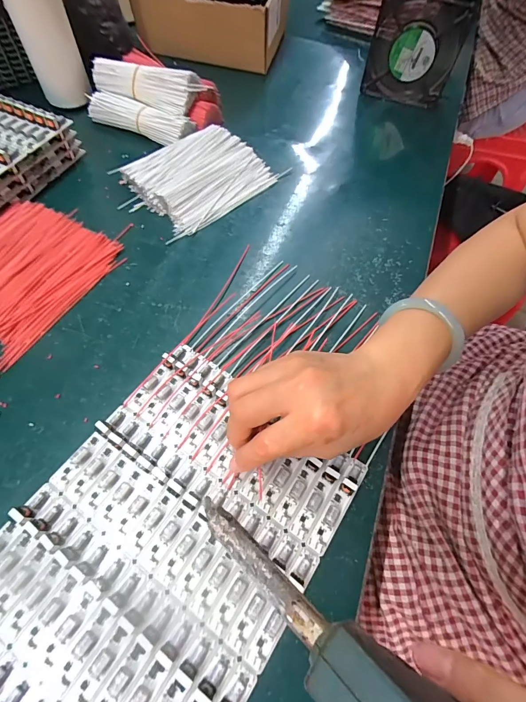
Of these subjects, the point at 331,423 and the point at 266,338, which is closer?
the point at 331,423

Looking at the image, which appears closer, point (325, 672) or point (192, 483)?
point (325, 672)

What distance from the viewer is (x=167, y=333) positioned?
0.324 metres

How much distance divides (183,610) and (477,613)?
0.248m

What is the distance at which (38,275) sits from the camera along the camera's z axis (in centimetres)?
32.9

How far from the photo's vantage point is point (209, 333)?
32.8cm

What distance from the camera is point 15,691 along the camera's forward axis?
0.200 metres

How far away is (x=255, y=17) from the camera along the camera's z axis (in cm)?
47.9

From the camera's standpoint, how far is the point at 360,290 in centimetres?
36.1

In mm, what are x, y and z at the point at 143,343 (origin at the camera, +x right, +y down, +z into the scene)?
(-110, -7, 318)

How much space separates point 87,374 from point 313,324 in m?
0.211

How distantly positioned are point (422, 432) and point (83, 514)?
317 mm

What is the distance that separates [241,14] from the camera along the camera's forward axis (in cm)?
47.5

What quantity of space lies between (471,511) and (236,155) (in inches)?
18.24

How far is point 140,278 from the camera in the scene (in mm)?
354

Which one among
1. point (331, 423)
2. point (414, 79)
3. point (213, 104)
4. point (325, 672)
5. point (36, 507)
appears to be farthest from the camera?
point (414, 79)

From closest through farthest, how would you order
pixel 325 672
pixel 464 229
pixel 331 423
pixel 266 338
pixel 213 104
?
pixel 325 672
pixel 331 423
pixel 266 338
pixel 213 104
pixel 464 229

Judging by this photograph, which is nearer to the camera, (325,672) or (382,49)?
(325,672)

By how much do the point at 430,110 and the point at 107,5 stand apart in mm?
487

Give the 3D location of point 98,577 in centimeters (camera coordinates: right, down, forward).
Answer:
(-10.9, 15.0, 22.9)

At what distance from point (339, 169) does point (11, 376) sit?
17.28 inches

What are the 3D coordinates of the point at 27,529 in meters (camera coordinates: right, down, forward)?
(-0.157, 0.119, 0.232)

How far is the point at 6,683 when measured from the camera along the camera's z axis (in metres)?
0.202
